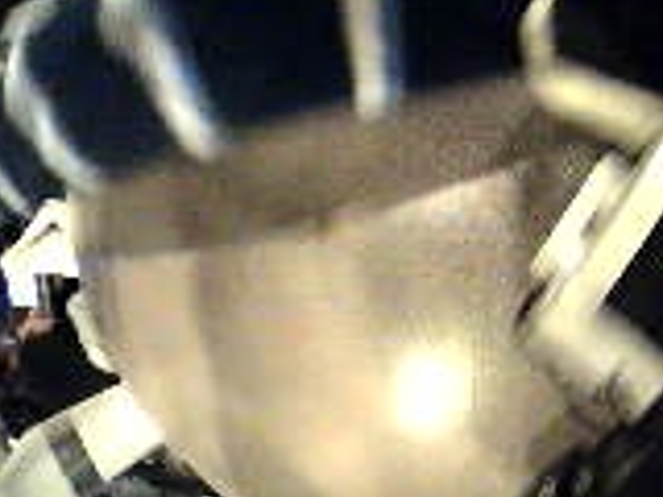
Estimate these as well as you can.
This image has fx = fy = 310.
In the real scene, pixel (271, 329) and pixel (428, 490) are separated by 3.1 in, point to point.
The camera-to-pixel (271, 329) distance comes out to 4.5 in.
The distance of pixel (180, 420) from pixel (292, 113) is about 8.1 in.
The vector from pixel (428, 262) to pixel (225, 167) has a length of 3.4 in.
